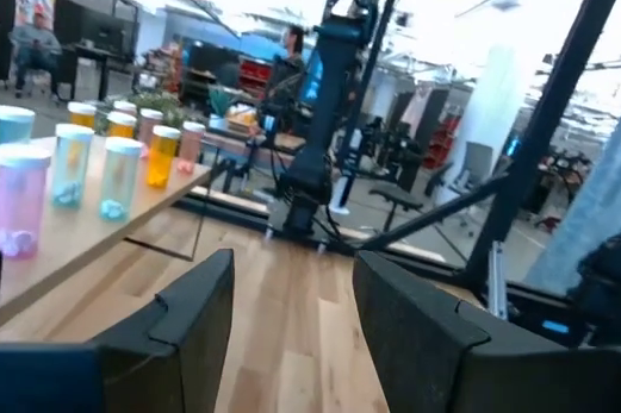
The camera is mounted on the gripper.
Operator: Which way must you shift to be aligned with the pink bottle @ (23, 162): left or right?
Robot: I'd say left.
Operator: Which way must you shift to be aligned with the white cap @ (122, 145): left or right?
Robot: I'd say left.
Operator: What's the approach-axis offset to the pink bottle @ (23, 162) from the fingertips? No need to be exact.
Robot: 10 cm forward.
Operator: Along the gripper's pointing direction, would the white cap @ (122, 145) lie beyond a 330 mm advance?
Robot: no
